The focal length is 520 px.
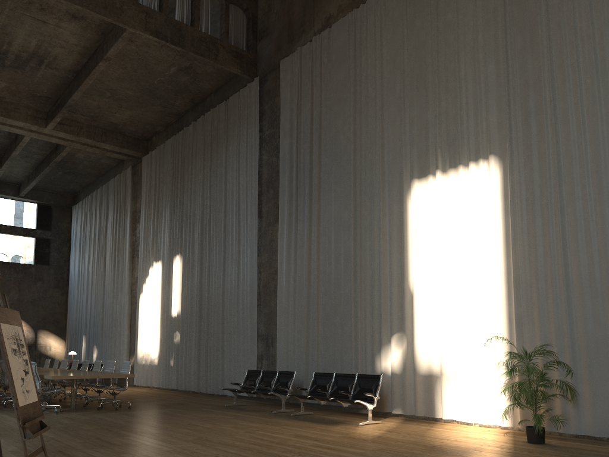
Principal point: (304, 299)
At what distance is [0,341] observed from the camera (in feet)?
13.0

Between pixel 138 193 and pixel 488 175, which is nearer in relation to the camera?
pixel 488 175

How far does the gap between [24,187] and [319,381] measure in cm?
2084

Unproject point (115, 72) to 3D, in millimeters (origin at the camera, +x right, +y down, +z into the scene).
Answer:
(-5538, -6613, 15280)

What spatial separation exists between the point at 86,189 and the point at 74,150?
4.77m

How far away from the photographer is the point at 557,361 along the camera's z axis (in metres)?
7.00

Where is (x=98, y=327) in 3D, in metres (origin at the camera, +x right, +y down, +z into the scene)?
(-8.87, 1.22, 22.49)

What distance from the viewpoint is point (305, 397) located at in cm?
997

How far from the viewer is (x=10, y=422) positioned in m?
8.94

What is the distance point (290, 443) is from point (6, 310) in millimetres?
3910

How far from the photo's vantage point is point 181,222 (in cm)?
1708

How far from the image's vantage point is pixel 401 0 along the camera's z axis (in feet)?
34.1

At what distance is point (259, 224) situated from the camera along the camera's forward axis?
13960mm

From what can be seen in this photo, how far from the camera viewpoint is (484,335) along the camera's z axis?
27.8 ft

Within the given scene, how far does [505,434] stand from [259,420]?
412 centimetres

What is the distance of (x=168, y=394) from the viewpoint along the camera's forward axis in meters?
15.4

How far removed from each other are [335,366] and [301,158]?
5040 mm

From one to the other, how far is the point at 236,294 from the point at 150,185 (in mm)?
7511

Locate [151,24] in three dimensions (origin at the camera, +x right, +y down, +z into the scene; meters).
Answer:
(-3.68, -6.64, 12.61)

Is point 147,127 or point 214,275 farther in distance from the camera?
point 147,127

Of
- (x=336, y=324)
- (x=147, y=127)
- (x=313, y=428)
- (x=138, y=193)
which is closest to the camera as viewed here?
(x=313, y=428)

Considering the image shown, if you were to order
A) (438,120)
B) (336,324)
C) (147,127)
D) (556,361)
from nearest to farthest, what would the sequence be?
(556,361)
(438,120)
(336,324)
(147,127)

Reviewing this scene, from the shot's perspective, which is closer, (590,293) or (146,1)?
(590,293)
